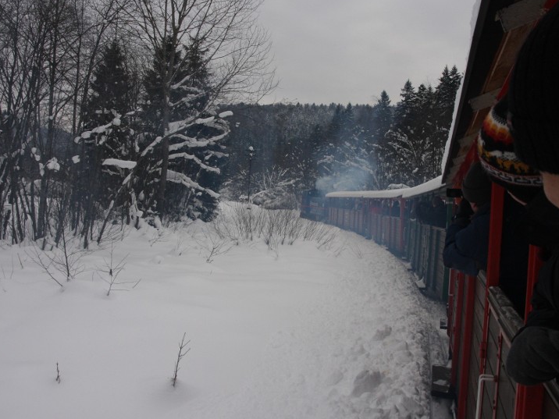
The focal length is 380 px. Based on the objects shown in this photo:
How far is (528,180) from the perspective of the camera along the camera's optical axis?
1249mm

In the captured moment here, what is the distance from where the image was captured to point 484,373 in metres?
2.35

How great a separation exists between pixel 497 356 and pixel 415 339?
3476 millimetres

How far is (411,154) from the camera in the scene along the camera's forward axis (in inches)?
1224

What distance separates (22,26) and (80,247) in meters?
4.88

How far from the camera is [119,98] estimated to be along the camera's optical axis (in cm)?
1190

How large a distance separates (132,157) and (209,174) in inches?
344

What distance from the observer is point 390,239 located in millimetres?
14760

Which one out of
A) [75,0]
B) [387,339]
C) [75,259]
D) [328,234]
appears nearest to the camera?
[387,339]

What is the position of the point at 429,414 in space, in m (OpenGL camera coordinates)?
(1.38, -1.88, -3.50)

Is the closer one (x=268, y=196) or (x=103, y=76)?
(x=103, y=76)

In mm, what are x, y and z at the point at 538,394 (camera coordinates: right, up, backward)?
(922, -658, -1352)

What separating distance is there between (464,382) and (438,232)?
184 inches

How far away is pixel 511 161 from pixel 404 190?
11.5 meters

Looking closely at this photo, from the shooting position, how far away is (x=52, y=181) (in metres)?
9.69

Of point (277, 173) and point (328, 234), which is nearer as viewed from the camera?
point (328, 234)

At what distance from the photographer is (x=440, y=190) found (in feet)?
26.7

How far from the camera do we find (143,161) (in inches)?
546

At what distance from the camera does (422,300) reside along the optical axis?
24.7ft

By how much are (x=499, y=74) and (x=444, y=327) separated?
4.24 meters

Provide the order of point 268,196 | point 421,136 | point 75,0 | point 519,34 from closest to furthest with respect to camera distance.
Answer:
point 519,34
point 75,0
point 421,136
point 268,196

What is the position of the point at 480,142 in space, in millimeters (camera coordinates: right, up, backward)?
(771, 258, -1445)

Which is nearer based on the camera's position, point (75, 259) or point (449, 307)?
point (449, 307)
